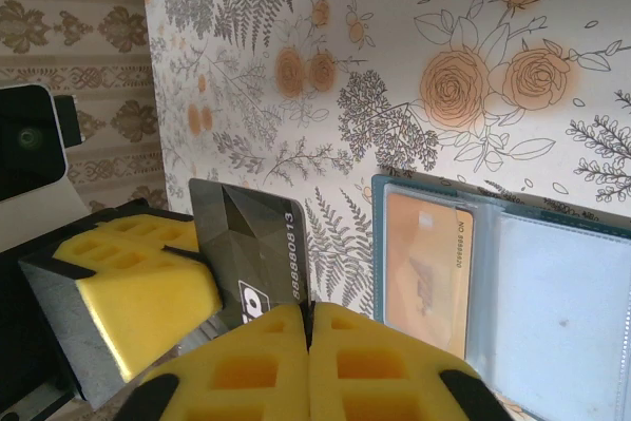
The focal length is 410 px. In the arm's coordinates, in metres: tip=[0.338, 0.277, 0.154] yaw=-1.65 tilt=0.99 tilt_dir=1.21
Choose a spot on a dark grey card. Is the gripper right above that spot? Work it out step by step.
Dark grey card: pixel (248, 243)
Where the gripper would land: (579, 209)
Offset right in the picture ≈ -0.020 m
Offset up in the picture ≈ 0.014 m, after correcting for the viewing angle (in raw pixels, the point is below the landing spot)
Picture right, in the arm's axes = (cos(yaw), sin(yaw)) = (cos(-1.65), sin(-1.65)) = (-0.079, -0.997)
Picture up, in the arm's axes = (-sin(yaw), cos(yaw)) = (0.997, -0.079)
Move = offset right * picture right + offset up * picture up = -0.020 * (-0.079, -0.997) + 0.014 * (0.997, -0.079) = (0.016, 0.019) m
Goal = tip + move = (0.338, 0.277) + (0.016, 0.019) = (0.354, 0.296) m
Distance to move = sqrt(0.016^2 + 0.019^2) = 0.025 m
Lined up (within 0.02 m)? 0.025 >= 0.02, so no
